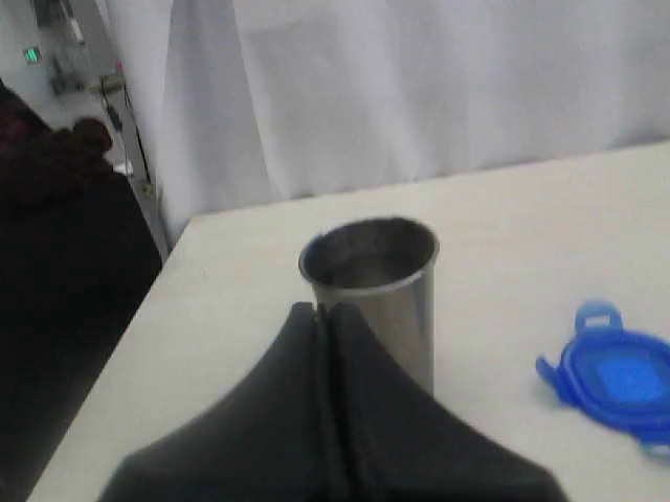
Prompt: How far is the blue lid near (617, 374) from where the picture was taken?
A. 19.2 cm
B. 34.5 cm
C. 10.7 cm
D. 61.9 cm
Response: B

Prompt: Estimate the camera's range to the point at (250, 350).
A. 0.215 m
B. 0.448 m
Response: B

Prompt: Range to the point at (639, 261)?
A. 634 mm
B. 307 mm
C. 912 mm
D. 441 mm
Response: D

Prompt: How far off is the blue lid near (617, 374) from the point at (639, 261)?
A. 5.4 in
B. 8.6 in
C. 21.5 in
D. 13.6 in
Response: A

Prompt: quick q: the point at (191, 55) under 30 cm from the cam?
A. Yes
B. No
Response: B

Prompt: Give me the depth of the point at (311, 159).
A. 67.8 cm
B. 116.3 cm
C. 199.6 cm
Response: A

